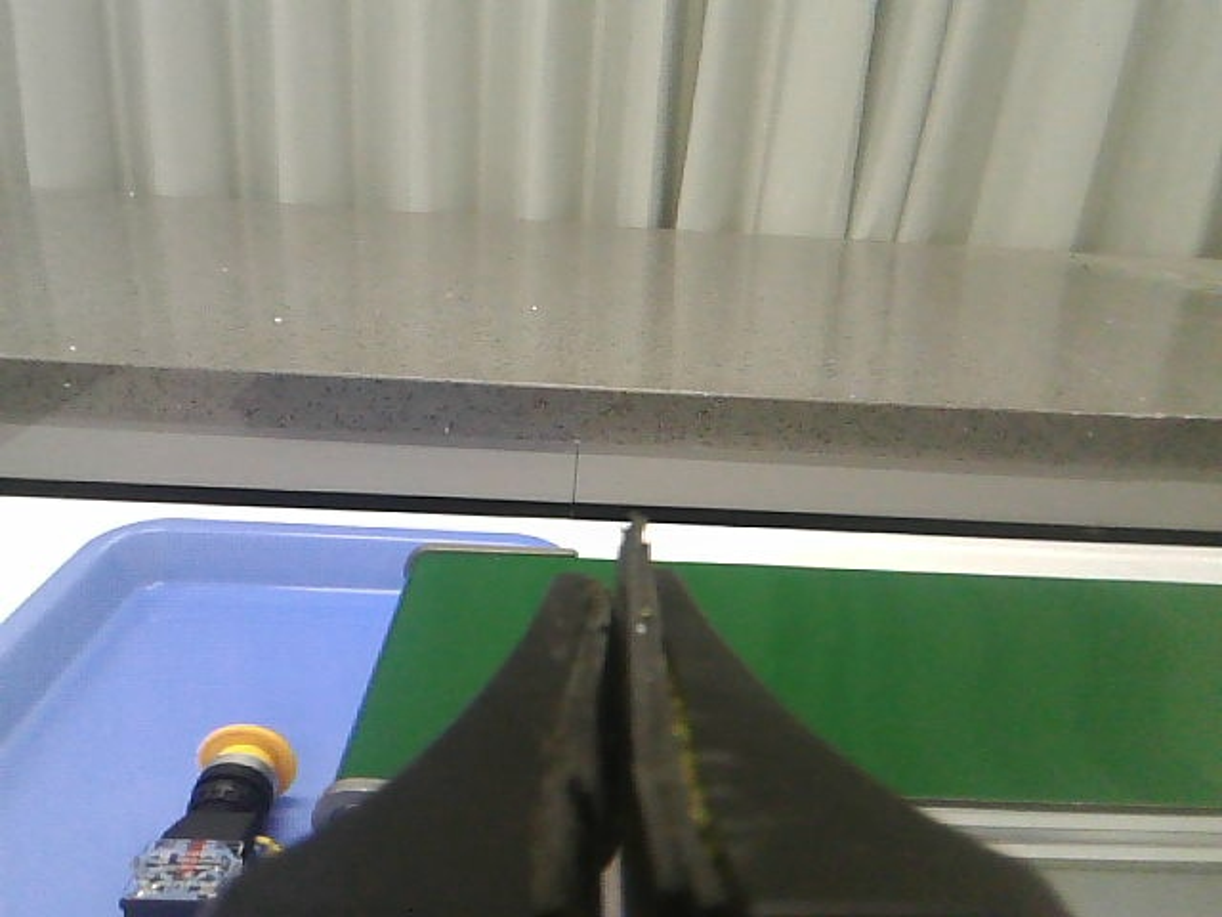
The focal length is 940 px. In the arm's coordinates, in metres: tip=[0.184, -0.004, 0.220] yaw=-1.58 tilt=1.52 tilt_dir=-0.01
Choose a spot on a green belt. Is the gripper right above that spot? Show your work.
Green belt: at (917, 667)
Where the gripper would land: below the image
Error right in the image: about 0.138 m
Error up in the image: about 0.211 m
Image right, in the arm's axes = (cos(yaw), sin(yaw)) = (cos(-1.58), sin(-1.58)) = (-0.009, -1.000)
Image up, in the arm's axes = (-sin(yaw), cos(yaw)) = (1.000, -0.009)
Move = error right * image right + error up * image up = 0.138 * (-0.009, -1.000) + 0.211 * (1.000, -0.009) = (0.210, -0.140) m
Target = tip + move = (0.184, -0.004) + (0.210, -0.140) = (0.394, -0.144) m
Length of the move = sqrt(0.210^2 + (-0.140)^2) = 0.252 m
Lined up (within 0.02 m)? 0.252 >= 0.02, so no
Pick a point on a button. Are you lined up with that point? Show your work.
Button: at (222, 789)
Where the gripper would land: below the image
Error right in the image: about -0.121 m
Error up in the image: about 0.166 m
Image right, in the arm's axes = (cos(yaw), sin(yaw)) = (cos(-1.58), sin(-1.58)) = (-0.009, -1.000)
Image up, in the arm's axes = (-sin(yaw), cos(yaw)) = (1.000, -0.009)
Move = error right * image right + error up * image up = -0.121 * (-0.009, -1.000) + 0.166 * (1.000, -0.009) = (0.167, 0.120) m
Target = tip + move = (0.184, -0.004) + (0.167, 0.120) = (0.351, 0.116) m
Length of the move = sqrt(0.167^2 + 0.120^2) = 0.206 m
Lined up (within 0.02 m)? 0.206 >= 0.02, so no
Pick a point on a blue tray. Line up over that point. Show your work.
Blue tray: at (134, 667)
Where the gripper would land: below the image
Error right in the image: about -0.203 m
Error up in the image: about 0.271 m
Image right, in the arm's axes = (cos(yaw), sin(yaw)) = (cos(-1.58), sin(-1.58)) = (-0.009, -1.000)
Image up, in the arm's axes = (-sin(yaw), cos(yaw)) = (1.000, -0.009)
Move = error right * image right + error up * image up = -0.203 * (-0.009, -1.000) + 0.271 * (1.000, -0.009) = (0.273, 0.201) m
Target = tip + move = (0.184, -0.004) + (0.273, 0.201) = (0.457, 0.197) m
Length of the move = sqrt(0.273^2 + 0.201^2) = 0.339 m
Lined up before the move (within 0.02 m)? 0.339 >= 0.02, so no
